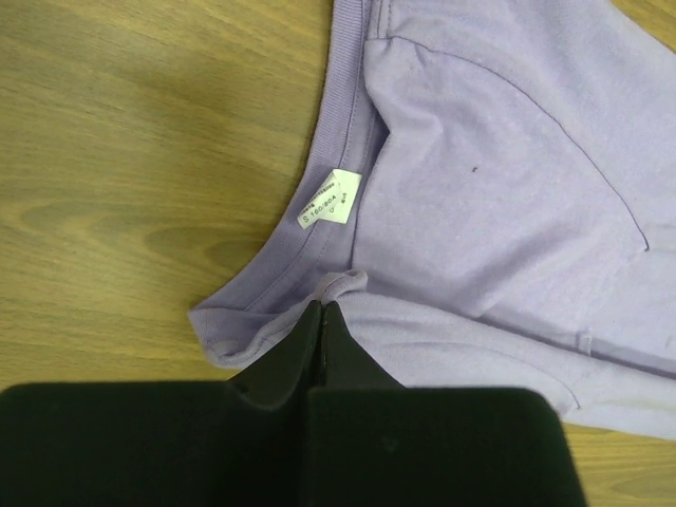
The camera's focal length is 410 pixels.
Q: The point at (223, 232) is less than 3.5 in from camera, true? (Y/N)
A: N
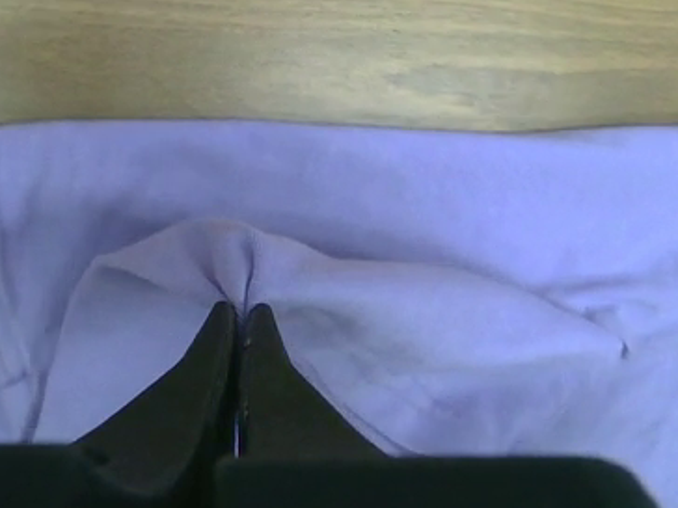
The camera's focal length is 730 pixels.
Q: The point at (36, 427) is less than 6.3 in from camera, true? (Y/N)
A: N
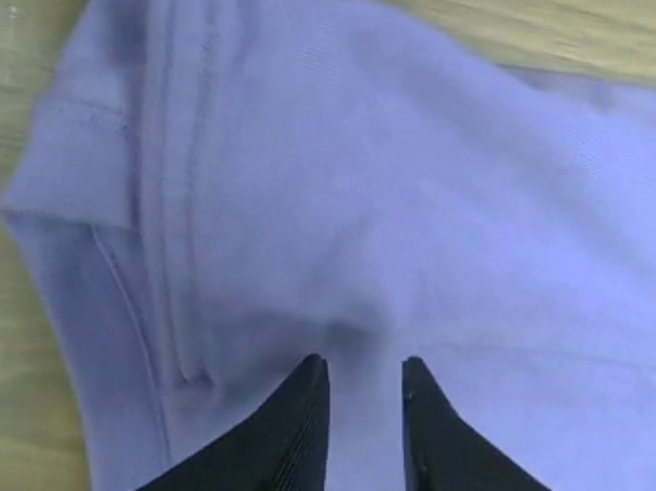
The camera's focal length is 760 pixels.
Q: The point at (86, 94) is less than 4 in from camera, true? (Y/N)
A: N
